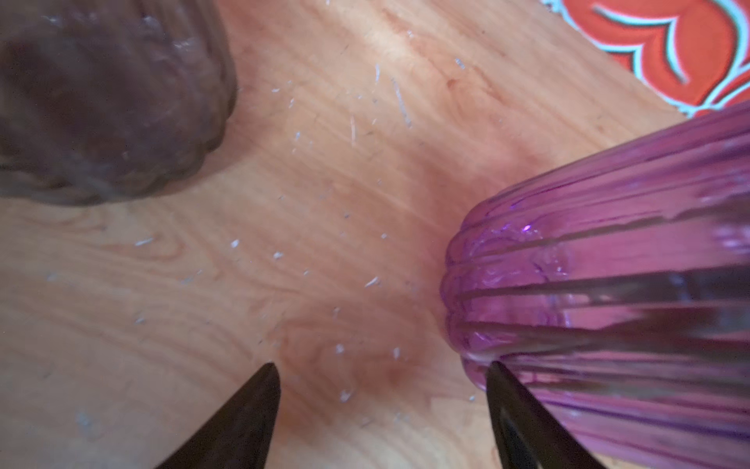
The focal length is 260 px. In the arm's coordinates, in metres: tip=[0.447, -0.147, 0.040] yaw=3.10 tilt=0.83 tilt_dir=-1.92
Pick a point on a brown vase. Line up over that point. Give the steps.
Brown vase: pixel (118, 80)
Where the gripper would land: (359, 365)
Error right in the image ≈ -0.085 m
Error up in the image ≈ 0.079 m
Image right, in the arm's axes = (cos(yaw), sin(yaw)) = (cos(3.10), sin(3.10)) = (-0.999, 0.042)
Image up, in the arm's axes = (-sin(yaw), cos(yaw)) = (-0.042, -0.999)
Move = error right · image right + error up · image up = -0.085 · (-0.999, 0.042) + 0.079 · (-0.042, -0.999) = (0.082, -0.082) m
Target = tip + move = (0.447, -0.147) + (0.082, -0.082) = (0.529, -0.229) m
Distance to move = √(0.082² + (-0.082)²) = 0.116 m
Lined up before the move (within 0.02 m)? 0.116 ≥ 0.02, so no
